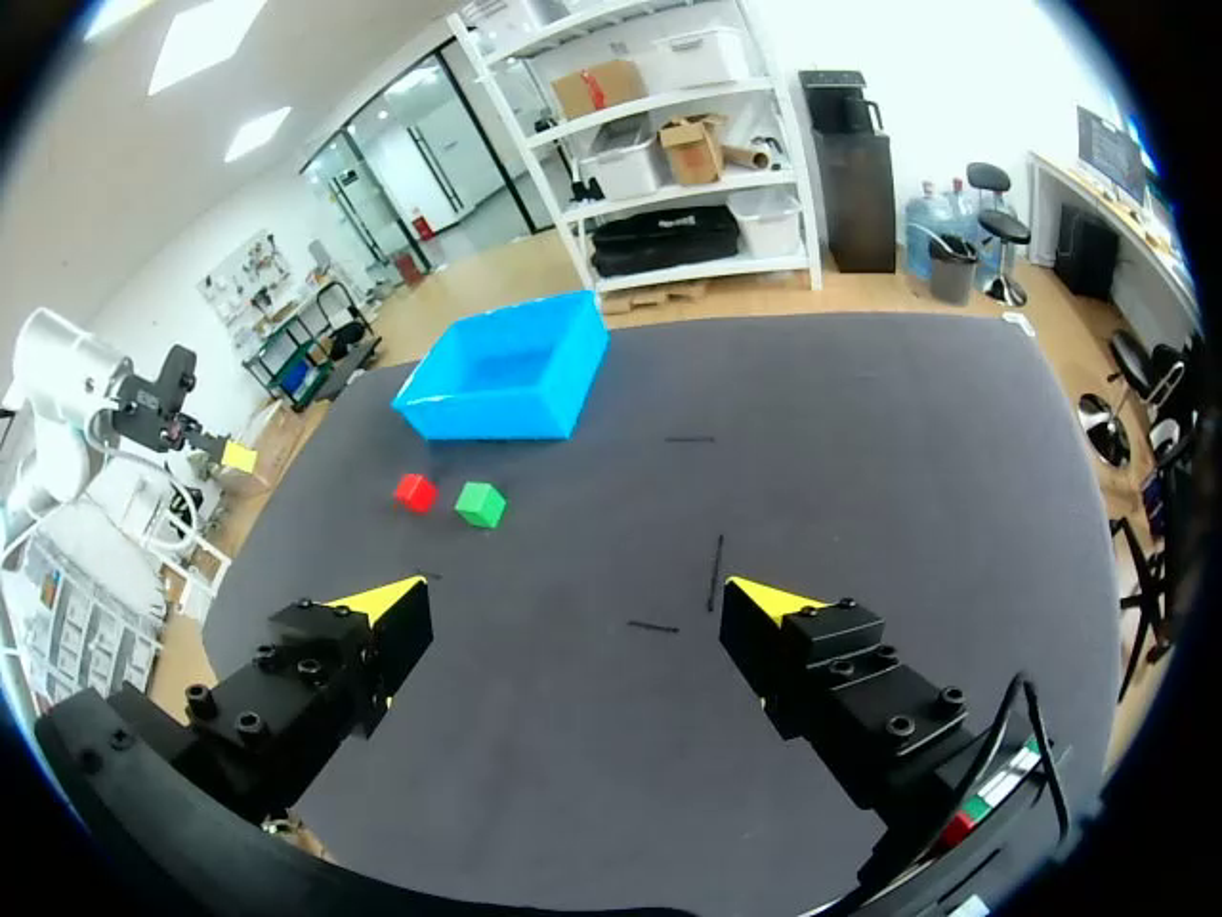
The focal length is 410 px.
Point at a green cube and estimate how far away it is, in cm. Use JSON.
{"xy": [478, 507], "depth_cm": 34.8}
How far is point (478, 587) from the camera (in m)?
0.326
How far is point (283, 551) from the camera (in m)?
0.476
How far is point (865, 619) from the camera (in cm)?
6.5
